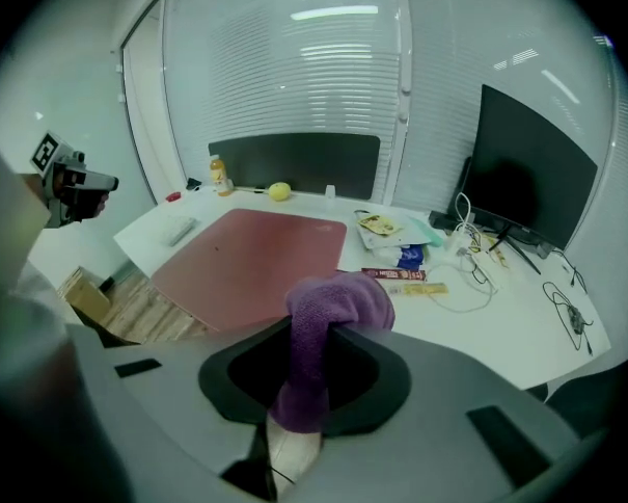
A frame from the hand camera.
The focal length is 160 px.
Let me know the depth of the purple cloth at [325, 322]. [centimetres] The camera is 9.4 centimetres from the purple cloth at [325, 322].
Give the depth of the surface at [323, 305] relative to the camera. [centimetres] The depth is 9.7 centimetres.
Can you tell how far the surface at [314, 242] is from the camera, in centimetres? Close to 40.5 centimetres.
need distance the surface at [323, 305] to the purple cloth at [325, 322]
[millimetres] I'd say 11 millimetres.
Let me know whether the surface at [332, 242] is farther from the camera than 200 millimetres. Yes.
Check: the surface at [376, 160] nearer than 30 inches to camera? Yes.
